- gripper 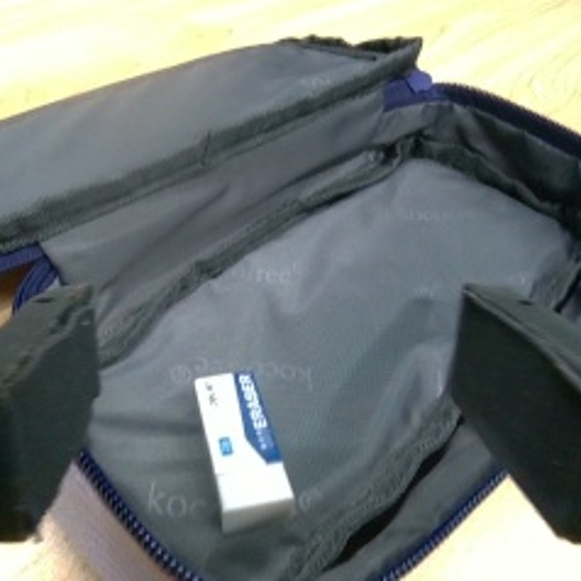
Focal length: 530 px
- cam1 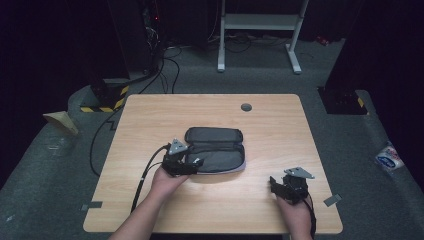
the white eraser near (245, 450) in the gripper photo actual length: 4.0 cm
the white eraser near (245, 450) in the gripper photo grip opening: 1.7 cm
